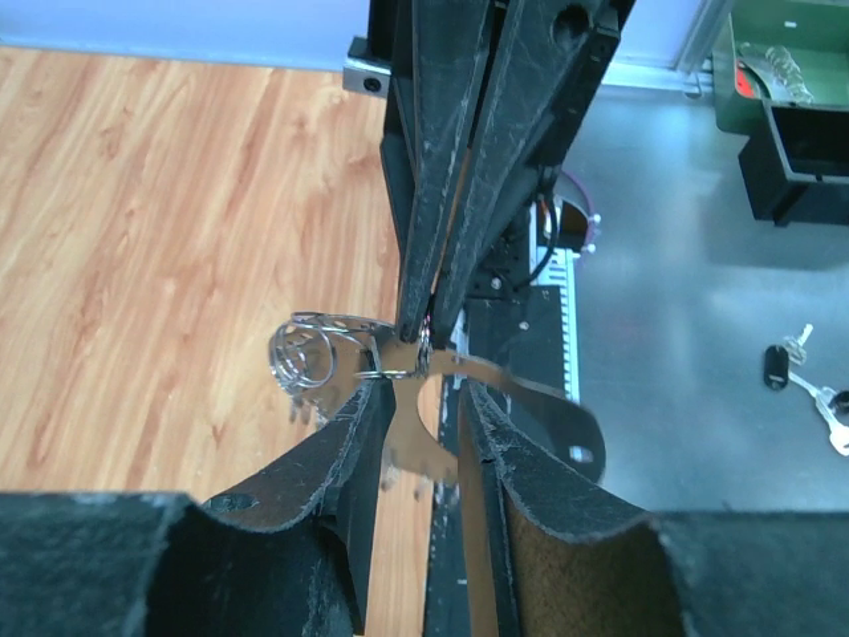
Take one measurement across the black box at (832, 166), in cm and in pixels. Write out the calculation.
Actual span ~ 13.2 cm
Opposite edges: (829, 223), (836, 108)
Apparent span = sqrt((836 - 829)**2 + (223 - 108)**2) = 115 px
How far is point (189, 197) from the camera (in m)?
0.66
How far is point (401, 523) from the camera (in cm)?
49.5
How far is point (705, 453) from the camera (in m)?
0.53
